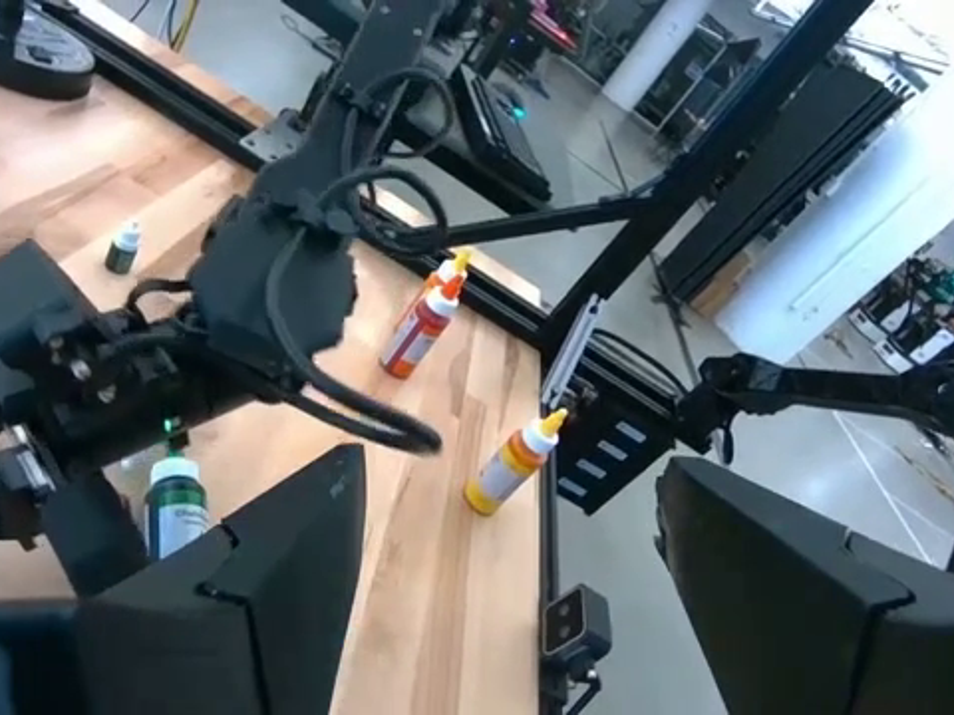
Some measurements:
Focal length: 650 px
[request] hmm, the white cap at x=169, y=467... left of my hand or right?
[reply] It's left for the white cap at x=169, y=467.
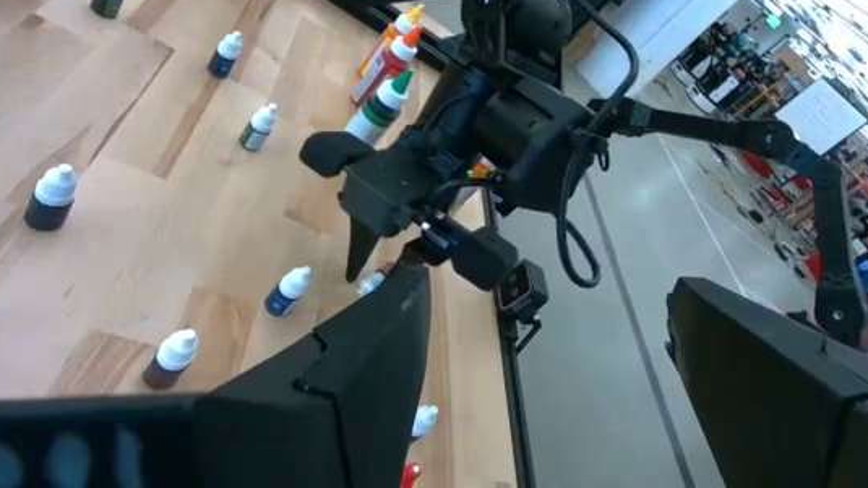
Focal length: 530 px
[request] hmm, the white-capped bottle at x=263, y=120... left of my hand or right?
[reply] It's left for the white-capped bottle at x=263, y=120.
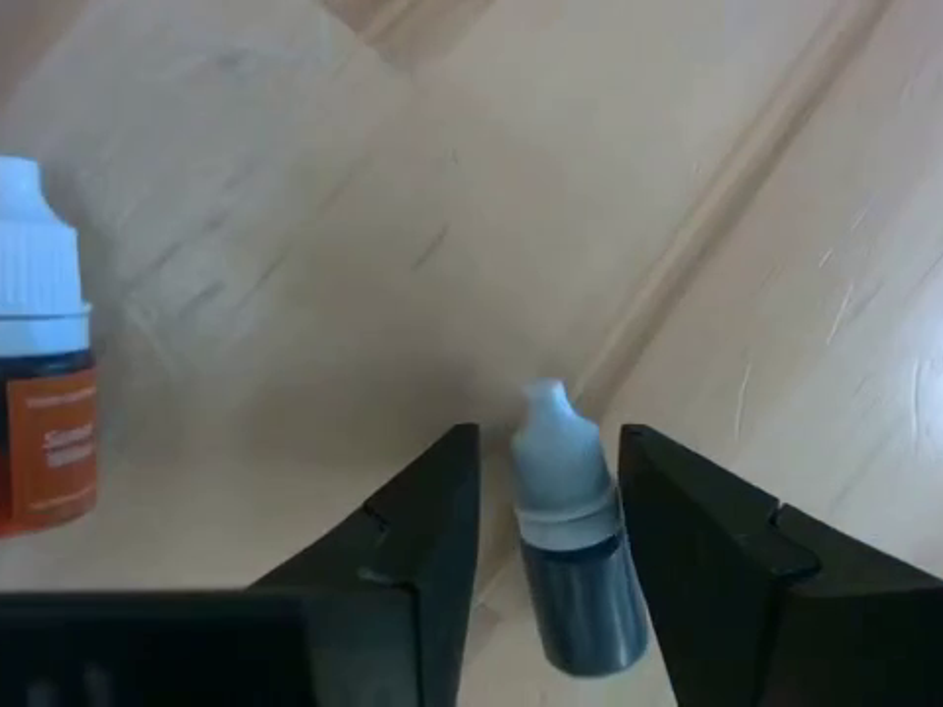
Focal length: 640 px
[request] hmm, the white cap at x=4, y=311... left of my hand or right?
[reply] It's left for the white cap at x=4, y=311.
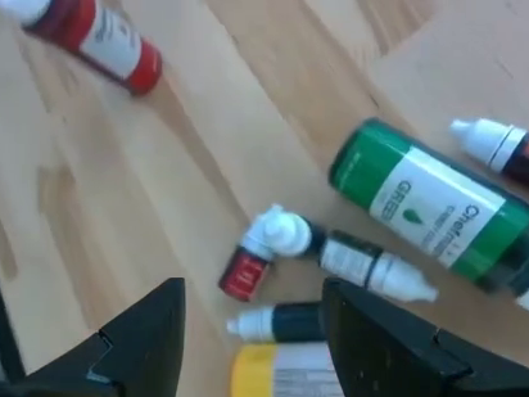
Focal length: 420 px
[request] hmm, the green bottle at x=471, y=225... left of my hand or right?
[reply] It's right for the green bottle at x=471, y=225.
